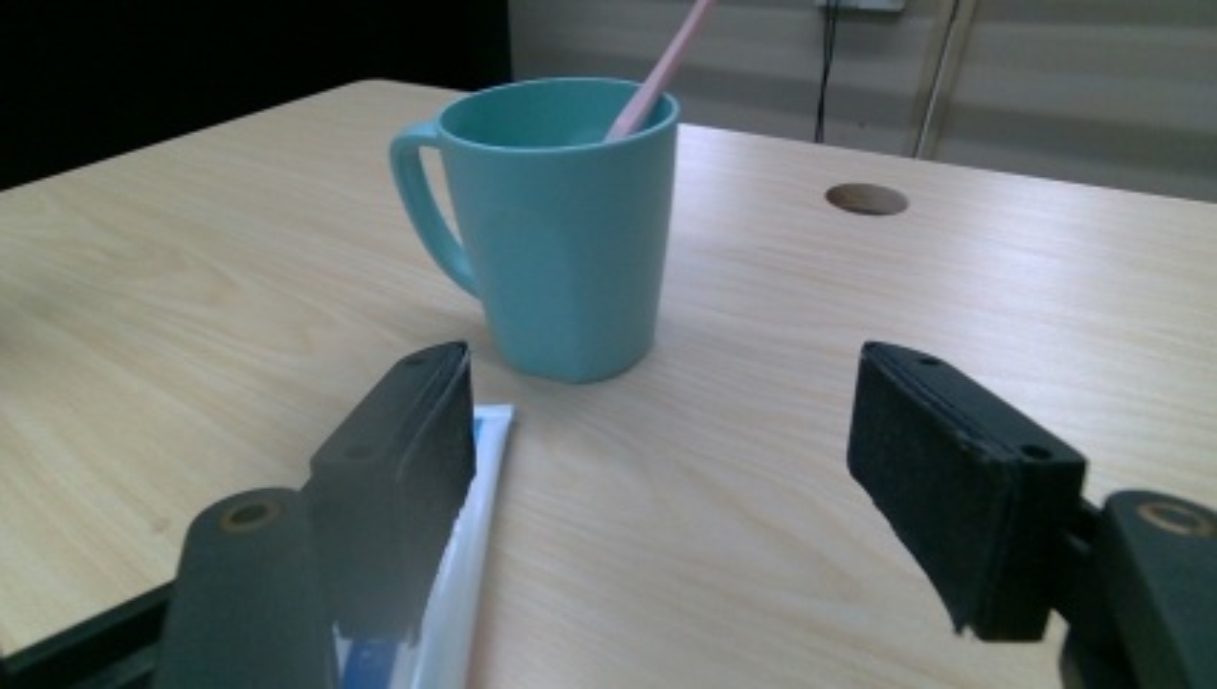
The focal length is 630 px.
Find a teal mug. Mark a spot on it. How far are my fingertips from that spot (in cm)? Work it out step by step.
Where the fingertips would meet: pixel (656, 391), depth ≈ 11.2 cm
Teal mug: pixel (555, 248), depth ≈ 21.2 cm
Forward = object depth − fingertip depth = 21.2 − 11.2 = 10.0 cm
Right of the fingertips ≈ -2.6 cm
Down from the fingertips ≈ -4.1 cm
Distance = √(forward² + right² + down²) = √(10.0² + (-2.6)² + (-4.1)²) = 11.1 cm
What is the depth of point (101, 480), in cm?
22.2
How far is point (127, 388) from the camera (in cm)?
26.5
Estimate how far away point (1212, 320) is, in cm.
27.5
